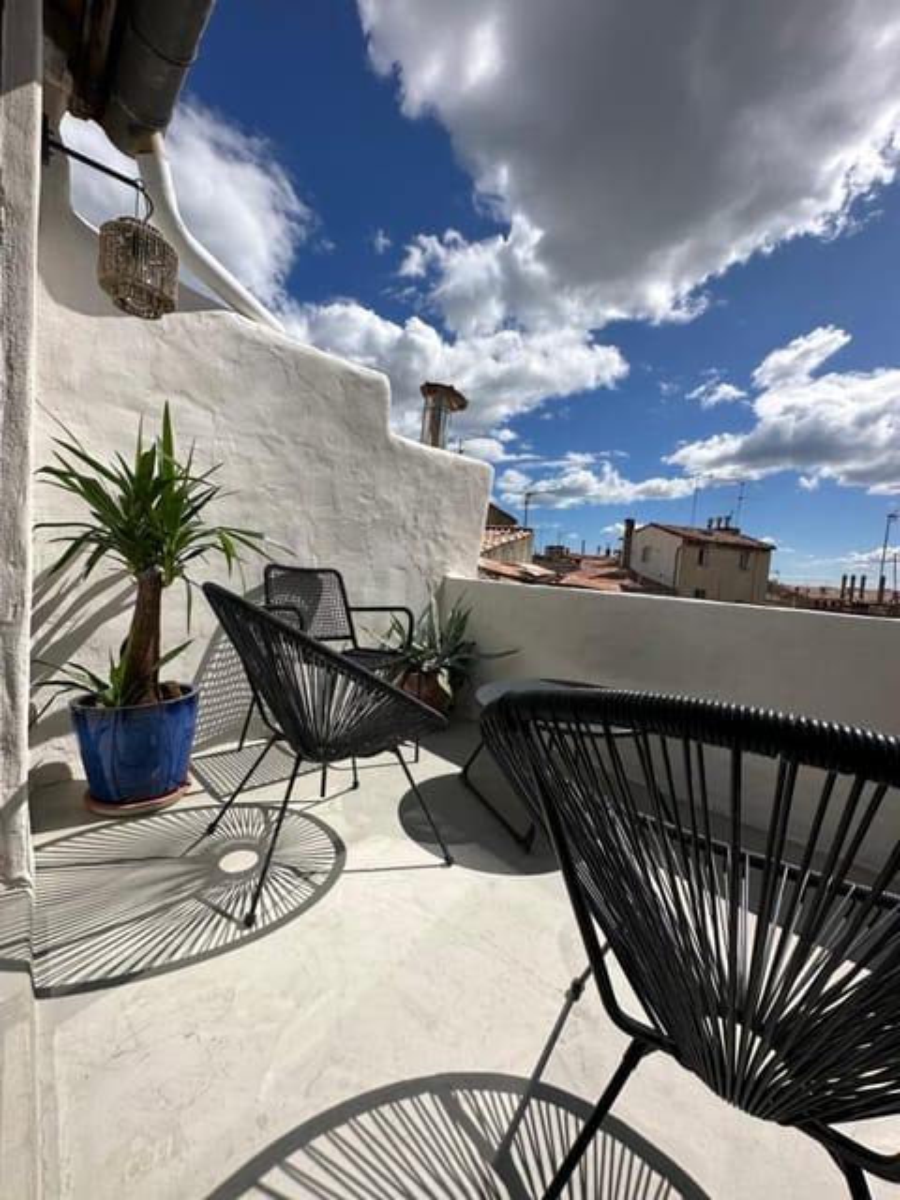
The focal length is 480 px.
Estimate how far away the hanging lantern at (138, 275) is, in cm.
177.9
